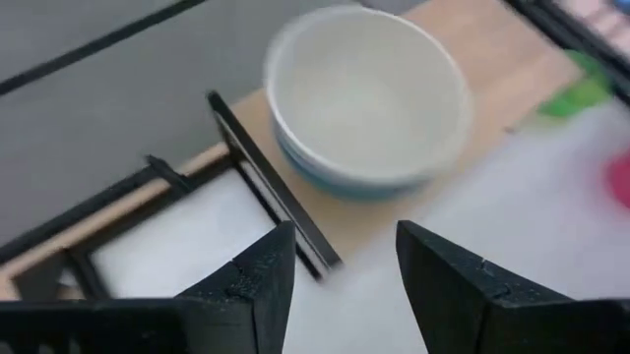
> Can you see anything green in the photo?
Yes, toward the upper right.
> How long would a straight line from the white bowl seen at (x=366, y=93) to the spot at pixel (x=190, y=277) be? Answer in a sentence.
They're about 32.9 centimetres apart.
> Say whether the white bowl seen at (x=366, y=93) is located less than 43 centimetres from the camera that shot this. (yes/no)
yes
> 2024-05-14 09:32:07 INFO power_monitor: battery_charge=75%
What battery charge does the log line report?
75%
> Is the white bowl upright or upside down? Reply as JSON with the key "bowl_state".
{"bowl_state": "upright"}
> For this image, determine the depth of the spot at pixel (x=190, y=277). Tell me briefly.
Approximately 42.0 centimetres.
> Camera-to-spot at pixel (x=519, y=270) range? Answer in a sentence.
It's 45.3 centimetres away.
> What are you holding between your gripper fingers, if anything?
I'm not holding anything between my gripper fingers.
